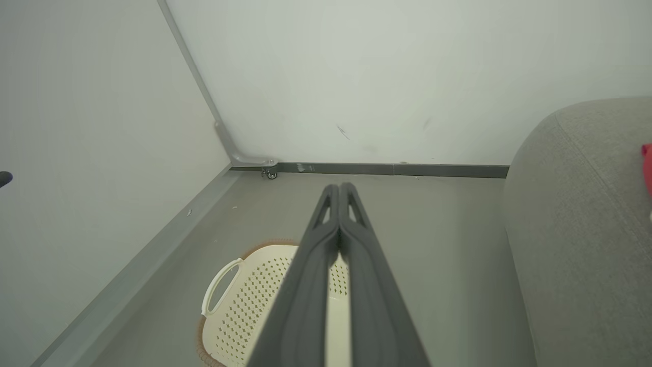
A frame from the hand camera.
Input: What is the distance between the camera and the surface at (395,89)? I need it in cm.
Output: 72.0 cm
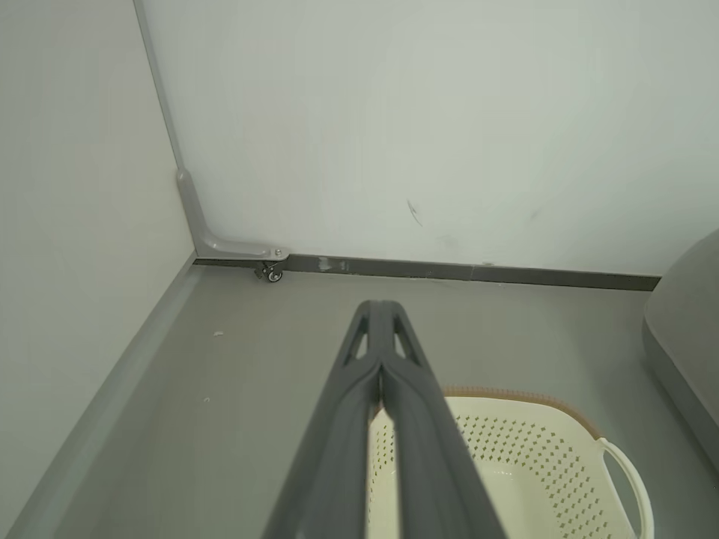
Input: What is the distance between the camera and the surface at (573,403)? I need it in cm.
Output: 64.2 cm
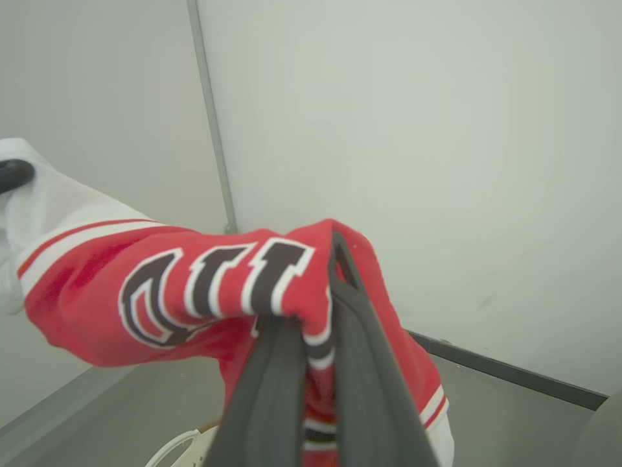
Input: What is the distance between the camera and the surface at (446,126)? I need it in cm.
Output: 61.9 cm
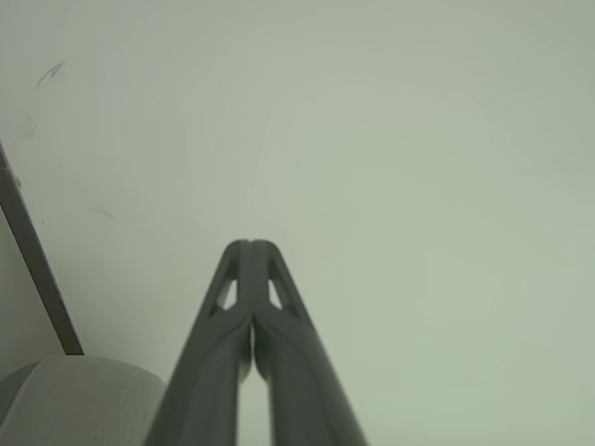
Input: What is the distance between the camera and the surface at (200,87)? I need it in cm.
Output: 70.2 cm
